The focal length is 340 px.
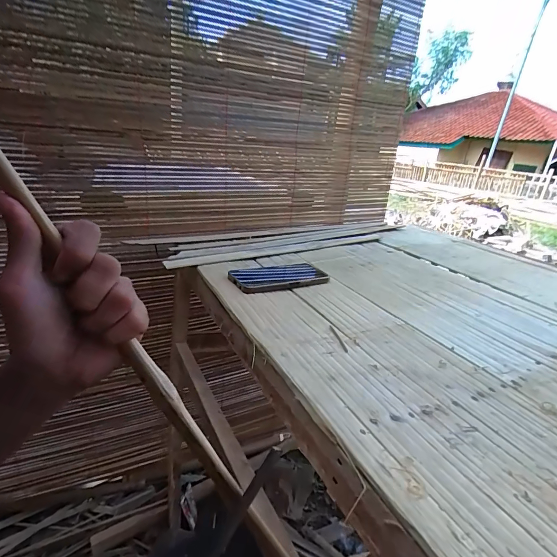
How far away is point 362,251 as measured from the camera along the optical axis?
79.3 cm

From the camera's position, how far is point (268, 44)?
0.695 meters

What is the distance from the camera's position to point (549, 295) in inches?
23.16

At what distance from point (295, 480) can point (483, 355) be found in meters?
0.971

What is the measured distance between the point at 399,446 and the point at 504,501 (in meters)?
0.073

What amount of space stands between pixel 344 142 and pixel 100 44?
572 millimetres

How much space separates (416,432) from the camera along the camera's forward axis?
0.943ft

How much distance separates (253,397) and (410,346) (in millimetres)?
792

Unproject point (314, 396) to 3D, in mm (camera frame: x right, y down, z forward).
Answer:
(34, 110, 317)

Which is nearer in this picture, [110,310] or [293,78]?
[110,310]

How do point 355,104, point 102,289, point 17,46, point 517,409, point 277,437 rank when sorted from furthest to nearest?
point 277,437 > point 355,104 > point 17,46 > point 517,409 > point 102,289

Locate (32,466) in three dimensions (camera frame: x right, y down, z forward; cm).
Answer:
(-62.8, 48.0, 86.2)

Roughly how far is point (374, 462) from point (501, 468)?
0.101 metres

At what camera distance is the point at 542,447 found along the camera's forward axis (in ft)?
0.935

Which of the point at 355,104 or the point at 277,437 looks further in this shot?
the point at 277,437

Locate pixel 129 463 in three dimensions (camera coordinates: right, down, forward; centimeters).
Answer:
(-43.4, 53.9, 98.7)

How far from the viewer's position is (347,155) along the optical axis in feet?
3.007

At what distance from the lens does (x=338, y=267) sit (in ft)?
2.251

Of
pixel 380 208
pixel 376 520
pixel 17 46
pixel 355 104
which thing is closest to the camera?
pixel 376 520

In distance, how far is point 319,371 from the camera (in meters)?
0.356

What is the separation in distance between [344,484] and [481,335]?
30.5cm

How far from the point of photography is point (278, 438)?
4.111 ft
